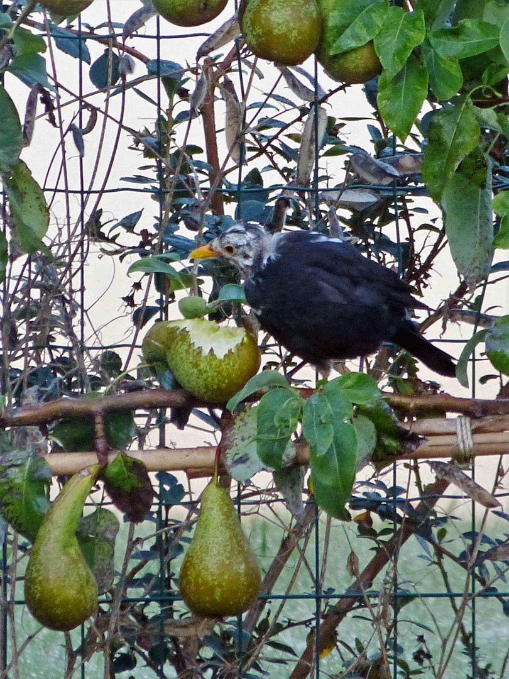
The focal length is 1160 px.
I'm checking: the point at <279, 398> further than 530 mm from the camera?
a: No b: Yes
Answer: b
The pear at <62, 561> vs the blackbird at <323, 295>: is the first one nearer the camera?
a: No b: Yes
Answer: b
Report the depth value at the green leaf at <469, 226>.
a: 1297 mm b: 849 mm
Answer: b
